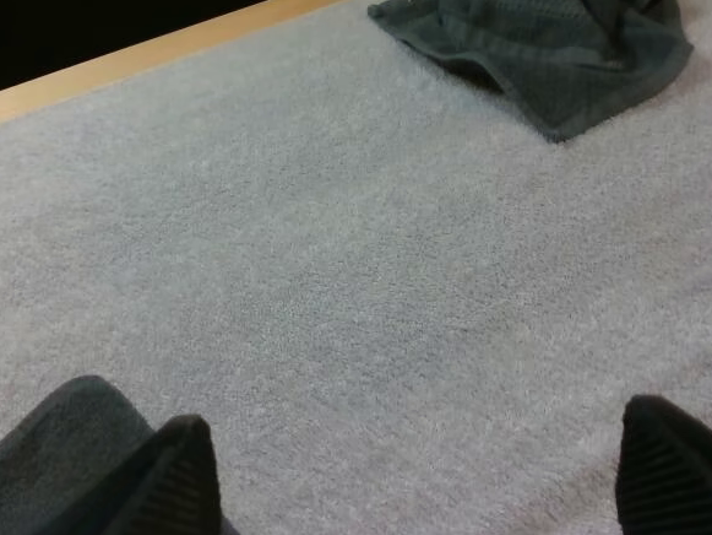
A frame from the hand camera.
If I drew a straight line from pixel column 47, row 257 to pixel column 538, row 47, how long would it be? [centimetres] Digits only.
Answer: 37.2
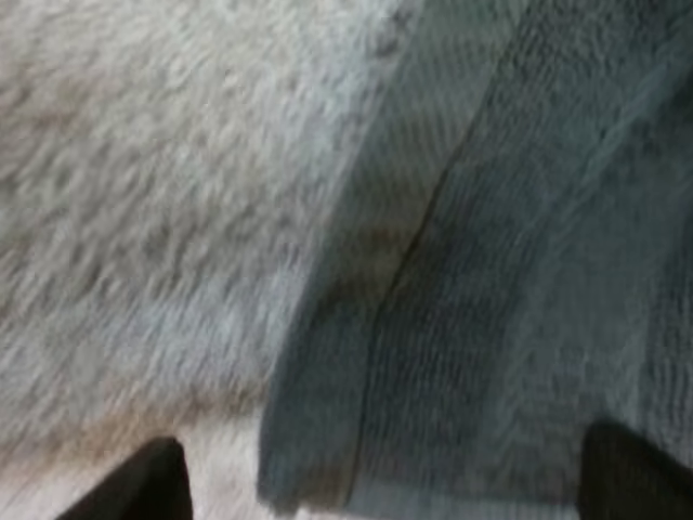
If I drew a straight line from pixel column 508, row 133 to pixel column 382, row 158, how long would it be? [centimetres] Digits only.
Answer: 2.2
